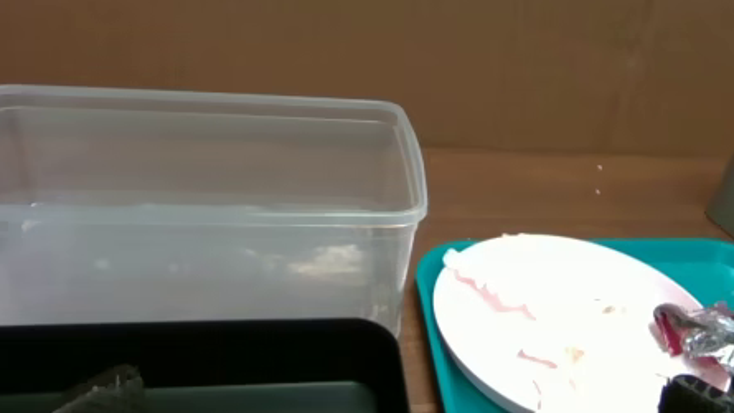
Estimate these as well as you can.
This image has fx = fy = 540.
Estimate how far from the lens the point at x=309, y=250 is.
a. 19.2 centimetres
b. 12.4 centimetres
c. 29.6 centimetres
c
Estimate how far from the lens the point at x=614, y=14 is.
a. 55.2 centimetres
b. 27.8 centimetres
a
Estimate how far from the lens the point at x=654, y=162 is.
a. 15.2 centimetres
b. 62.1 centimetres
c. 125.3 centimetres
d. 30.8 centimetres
b
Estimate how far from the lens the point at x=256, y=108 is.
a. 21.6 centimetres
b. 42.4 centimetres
b
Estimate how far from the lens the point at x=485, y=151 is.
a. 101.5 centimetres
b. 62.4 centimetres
b
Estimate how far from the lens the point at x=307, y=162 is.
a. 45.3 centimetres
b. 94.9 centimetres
a
